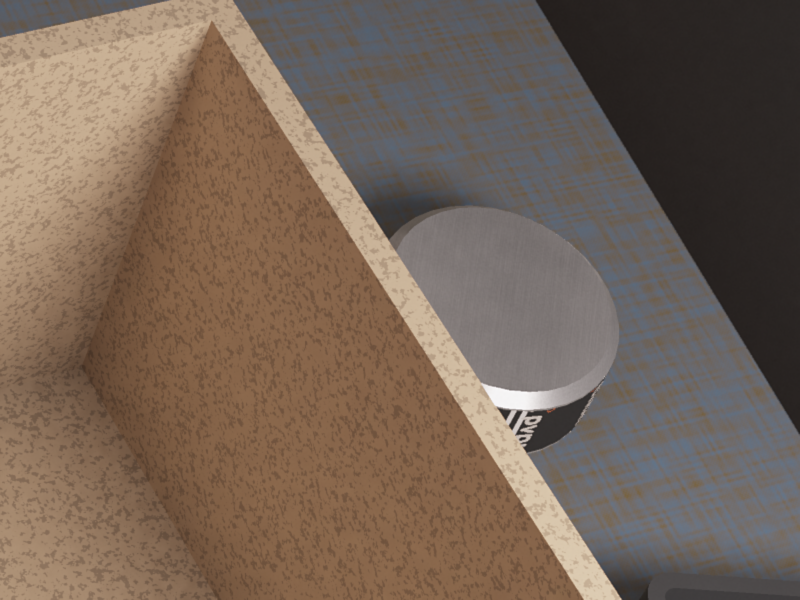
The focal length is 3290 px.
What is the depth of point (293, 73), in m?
1.172
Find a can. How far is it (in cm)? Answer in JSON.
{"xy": [516, 313], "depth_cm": 108.5}
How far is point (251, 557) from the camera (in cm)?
99.3
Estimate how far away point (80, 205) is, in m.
0.979
